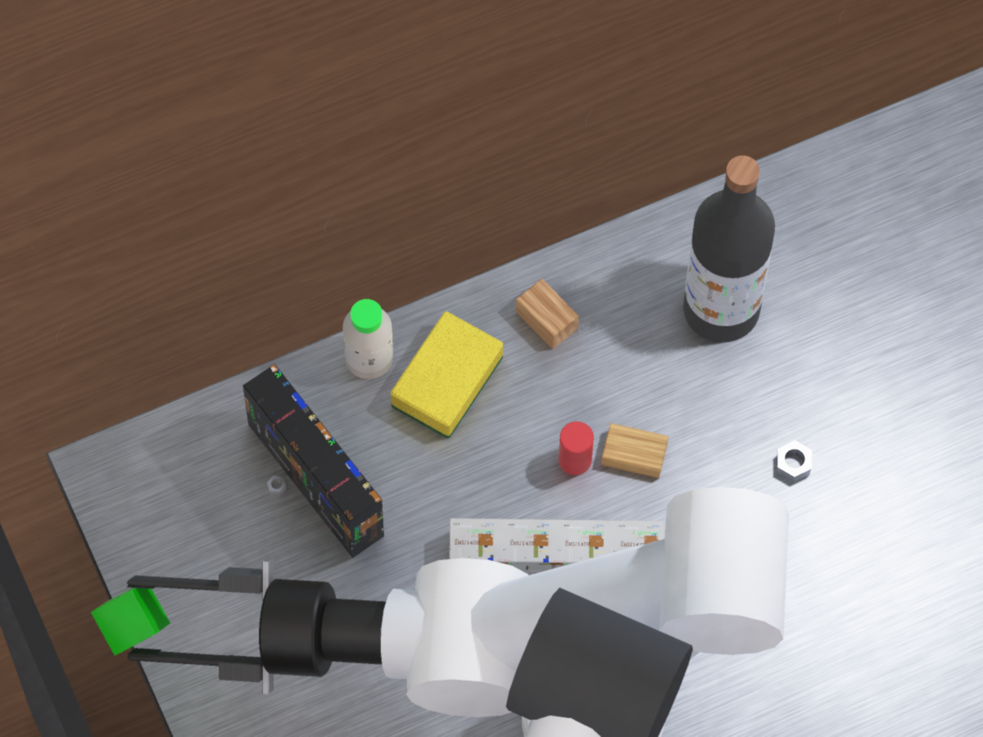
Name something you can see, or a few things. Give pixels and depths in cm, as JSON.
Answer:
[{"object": "box", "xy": [314, 461], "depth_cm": 341.5}]

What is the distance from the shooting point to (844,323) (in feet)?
11.76

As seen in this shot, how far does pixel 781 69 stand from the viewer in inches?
177.41

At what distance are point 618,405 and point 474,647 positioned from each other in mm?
486

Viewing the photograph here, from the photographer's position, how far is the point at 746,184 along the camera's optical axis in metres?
3.31

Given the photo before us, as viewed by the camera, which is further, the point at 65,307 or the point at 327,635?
the point at 65,307

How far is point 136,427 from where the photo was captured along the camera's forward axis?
3534 millimetres

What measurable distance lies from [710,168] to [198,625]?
123.5 cm

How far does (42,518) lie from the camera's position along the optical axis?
426.5 cm

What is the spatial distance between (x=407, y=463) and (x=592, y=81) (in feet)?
3.58

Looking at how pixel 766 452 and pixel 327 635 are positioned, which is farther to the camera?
pixel 766 452

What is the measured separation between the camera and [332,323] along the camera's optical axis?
4.37 metres

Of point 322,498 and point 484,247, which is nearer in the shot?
point 322,498

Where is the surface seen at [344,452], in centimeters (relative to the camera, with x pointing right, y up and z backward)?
(-13.7, -7.8, -341.9)

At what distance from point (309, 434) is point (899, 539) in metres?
0.57

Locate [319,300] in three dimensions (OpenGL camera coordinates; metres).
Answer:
(-0.205, 0.081, -4.378)

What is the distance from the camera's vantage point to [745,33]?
4.53m

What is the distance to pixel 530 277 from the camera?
360.0 cm
